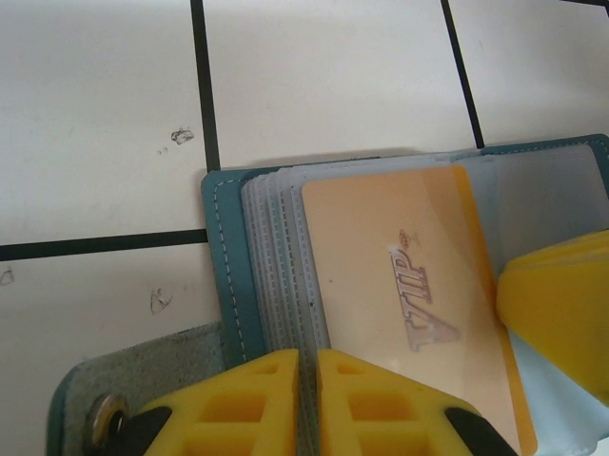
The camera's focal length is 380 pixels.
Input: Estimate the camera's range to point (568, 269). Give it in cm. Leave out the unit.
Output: 8.4
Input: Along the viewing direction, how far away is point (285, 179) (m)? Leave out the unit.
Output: 0.104
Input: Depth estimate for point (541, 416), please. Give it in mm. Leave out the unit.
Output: 114
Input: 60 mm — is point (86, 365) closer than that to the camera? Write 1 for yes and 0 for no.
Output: 0
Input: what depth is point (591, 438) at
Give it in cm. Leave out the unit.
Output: 11.7
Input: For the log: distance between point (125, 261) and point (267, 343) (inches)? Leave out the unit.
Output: 1.7
